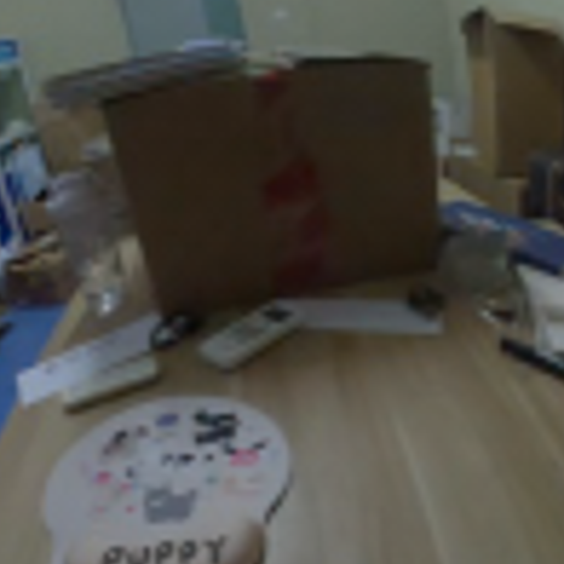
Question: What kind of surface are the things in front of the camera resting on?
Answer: A light wood-grain tabletop

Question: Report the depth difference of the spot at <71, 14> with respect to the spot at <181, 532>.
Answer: 3.02 m.

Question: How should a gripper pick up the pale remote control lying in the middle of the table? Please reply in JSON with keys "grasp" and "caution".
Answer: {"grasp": "close the jaws across its narrow width, near the middle", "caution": "grip gently and avoid pressing the buttons"}

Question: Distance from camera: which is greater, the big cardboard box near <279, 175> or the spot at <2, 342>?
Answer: The spot at <2, 342>.

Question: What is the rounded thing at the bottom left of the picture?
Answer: It is a pale mouse pad with small printed pictures and a wrist rest lettered "PUPPY".

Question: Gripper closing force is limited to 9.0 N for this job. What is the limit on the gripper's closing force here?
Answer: 9.0 N

